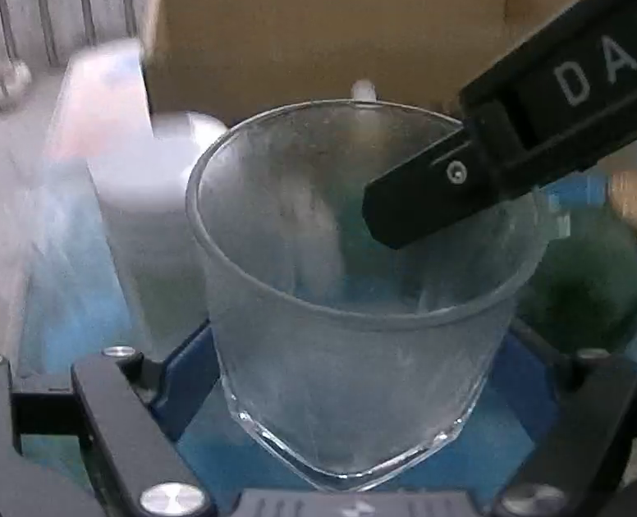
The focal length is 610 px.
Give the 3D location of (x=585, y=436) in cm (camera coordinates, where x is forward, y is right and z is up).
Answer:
(7.5, 3.5, -2.5)

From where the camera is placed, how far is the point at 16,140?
1569 millimetres

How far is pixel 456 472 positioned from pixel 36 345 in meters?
0.189

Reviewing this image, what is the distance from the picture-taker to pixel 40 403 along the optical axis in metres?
0.094

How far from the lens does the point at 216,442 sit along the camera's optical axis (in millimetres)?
224

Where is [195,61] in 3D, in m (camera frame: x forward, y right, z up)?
(0.285, -0.061, 0.095)

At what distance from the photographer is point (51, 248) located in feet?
1.054

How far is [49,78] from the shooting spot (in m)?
1.961

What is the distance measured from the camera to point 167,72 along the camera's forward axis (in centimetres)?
28.6

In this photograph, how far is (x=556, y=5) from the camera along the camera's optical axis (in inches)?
16.74

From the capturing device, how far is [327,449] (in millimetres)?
124

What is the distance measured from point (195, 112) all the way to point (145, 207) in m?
0.120

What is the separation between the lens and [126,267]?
0.696 feet

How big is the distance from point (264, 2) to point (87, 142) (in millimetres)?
188

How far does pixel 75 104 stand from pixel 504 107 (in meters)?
0.477

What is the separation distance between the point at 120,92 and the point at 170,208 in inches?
13.83

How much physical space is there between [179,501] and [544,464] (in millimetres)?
44

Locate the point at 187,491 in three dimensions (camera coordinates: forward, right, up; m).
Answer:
(0.068, -0.015, -0.028)
